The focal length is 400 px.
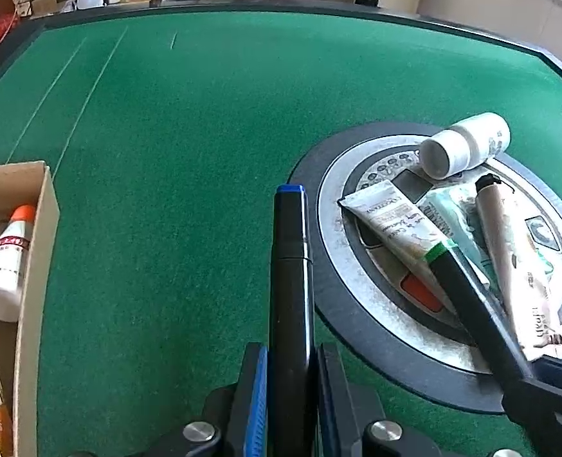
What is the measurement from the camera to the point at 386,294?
192 mm

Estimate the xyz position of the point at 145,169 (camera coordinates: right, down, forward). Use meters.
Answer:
(-0.087, -0.038, 0.243)

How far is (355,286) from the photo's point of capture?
194mm

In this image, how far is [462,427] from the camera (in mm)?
152

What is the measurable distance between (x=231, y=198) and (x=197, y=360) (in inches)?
3.99

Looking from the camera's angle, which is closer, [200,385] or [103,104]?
[200,385]

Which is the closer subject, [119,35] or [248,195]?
[248,195]

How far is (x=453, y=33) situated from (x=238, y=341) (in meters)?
0.565

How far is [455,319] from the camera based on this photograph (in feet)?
0.601

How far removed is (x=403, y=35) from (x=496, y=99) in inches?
6.50

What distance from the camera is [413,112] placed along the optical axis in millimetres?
325

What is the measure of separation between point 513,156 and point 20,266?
1.195 feet

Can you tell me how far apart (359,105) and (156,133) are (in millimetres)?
168

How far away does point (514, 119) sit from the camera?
0.351 meters

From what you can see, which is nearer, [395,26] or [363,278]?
[363,278]

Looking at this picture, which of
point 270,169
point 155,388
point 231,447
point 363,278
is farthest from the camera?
point 270,169

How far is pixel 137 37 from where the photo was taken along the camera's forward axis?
392mm

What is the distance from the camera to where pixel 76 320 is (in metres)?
0.169

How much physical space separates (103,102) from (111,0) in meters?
1.940

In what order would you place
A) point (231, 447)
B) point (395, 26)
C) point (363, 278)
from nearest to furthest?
1. point (231, 447)
2. point (363, 278)
3. point (395, 26)

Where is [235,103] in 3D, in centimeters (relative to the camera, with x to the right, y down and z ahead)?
(-3.7, -10.0, 30.3)

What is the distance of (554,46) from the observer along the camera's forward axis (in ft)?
3.617

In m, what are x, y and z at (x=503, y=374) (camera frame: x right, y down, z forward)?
(0.096, 0.062, 0.144)
